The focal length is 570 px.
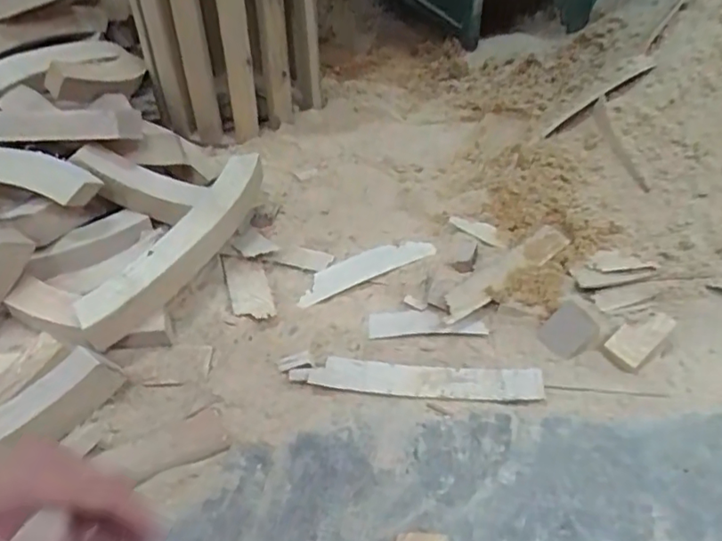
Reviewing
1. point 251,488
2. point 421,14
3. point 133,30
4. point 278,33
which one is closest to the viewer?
point 251,488

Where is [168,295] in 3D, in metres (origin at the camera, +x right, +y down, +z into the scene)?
(-0.241, 0.032, 0.711)

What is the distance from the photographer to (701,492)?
55.0 cm

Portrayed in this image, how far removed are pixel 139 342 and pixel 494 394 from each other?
41.6cm

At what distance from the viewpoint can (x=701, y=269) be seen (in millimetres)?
716

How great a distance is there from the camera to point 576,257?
725 mm

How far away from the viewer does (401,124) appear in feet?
3.56

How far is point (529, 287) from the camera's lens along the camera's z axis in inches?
28.03

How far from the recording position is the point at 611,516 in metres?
0.54

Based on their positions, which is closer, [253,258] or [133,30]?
[253,258]

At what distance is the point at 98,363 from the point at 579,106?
0.76 m

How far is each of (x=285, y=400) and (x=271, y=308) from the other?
0.420ft

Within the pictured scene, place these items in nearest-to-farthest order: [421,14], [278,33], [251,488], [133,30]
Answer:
[251,488]
[278,33]
[133,30]
[421,14]

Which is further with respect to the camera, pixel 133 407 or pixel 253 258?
pixel 253 258

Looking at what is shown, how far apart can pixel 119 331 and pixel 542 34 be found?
1035 millimetres

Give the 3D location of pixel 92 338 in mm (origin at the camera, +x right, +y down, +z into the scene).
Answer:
(-303, 77, 640)

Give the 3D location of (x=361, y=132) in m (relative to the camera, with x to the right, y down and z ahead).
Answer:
(0.000, -0.258, 1.059)

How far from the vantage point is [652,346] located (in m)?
0.66

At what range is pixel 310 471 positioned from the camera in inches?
22.58

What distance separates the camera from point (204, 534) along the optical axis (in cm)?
52.5

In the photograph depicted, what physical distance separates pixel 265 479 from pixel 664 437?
0.42 m

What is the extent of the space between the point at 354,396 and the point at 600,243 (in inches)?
15.46

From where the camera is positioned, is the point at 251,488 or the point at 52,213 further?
the point at 52,213
